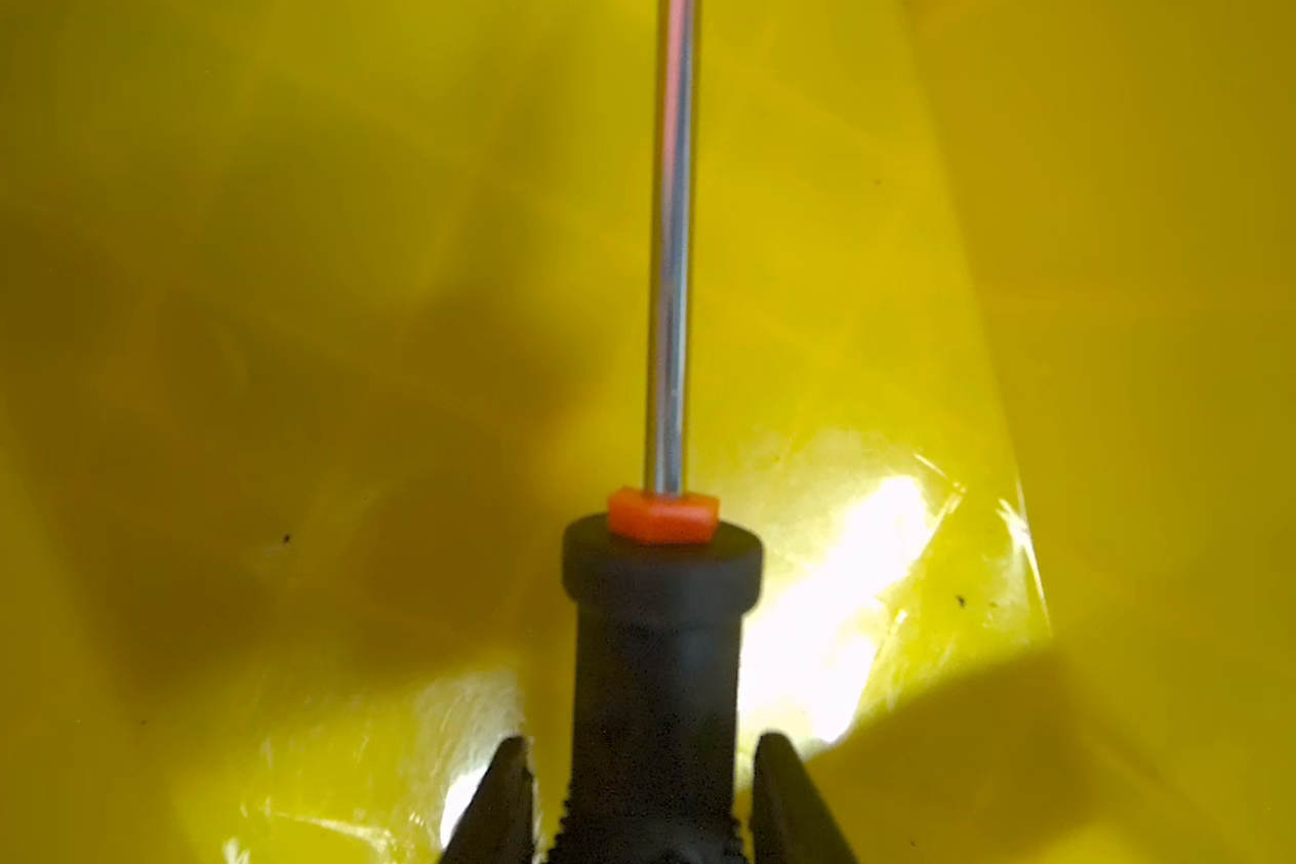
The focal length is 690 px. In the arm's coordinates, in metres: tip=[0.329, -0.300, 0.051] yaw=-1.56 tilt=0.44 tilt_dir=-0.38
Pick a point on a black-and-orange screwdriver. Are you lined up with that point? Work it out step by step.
Black-and-orange screwdriver: pixel (657, 616)
Spot straight below the gripper: (641, 779)
Error right in the picture ≈ -0.001 m
Error up in the picture ≈ 0.028 m
Picture right, in the arm's axes = (cos(yaw), sin(yaw)) = (cos(-1.56), sin(-1.56)) = (0.011, -1.000)
Picture up, in the arm's axes = (-sin(yaw), cos(yaw)) = (1.000, 0.011)
Move = error right × picture right + error up × picture up = -0.001 × (0.011, -1.000) + 0.028 × (1.000, 0.011) = (0.028, 0.001) m
Target = tip + move = (0.329, -0.300) + (0.028, 0.001) = (0.357, -0.299) m
Length of the move = √(0.028² + 0.001²) = 0.028 m
Lined up (within 0.02 m)? 0.028 ≥ 0.02, so no
